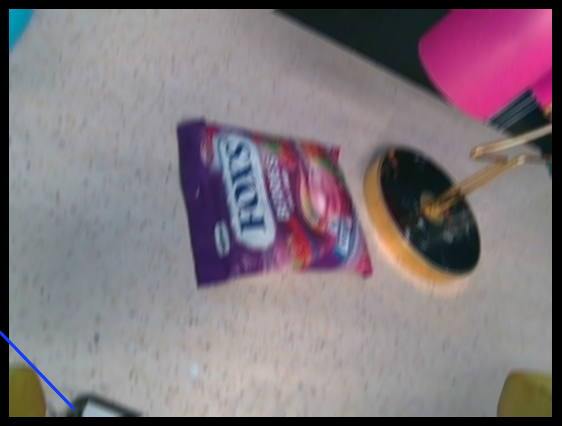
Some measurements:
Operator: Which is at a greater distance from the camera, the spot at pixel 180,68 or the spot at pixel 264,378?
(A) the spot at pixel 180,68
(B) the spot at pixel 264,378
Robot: (A)
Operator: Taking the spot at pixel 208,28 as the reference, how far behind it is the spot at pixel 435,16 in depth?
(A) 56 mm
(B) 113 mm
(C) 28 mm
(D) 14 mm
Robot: (B)
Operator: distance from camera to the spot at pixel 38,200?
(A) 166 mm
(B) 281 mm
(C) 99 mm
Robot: (B)
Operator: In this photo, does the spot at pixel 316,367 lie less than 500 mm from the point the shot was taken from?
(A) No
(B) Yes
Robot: (B)
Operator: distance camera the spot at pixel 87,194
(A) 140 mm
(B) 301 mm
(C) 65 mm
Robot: (B)
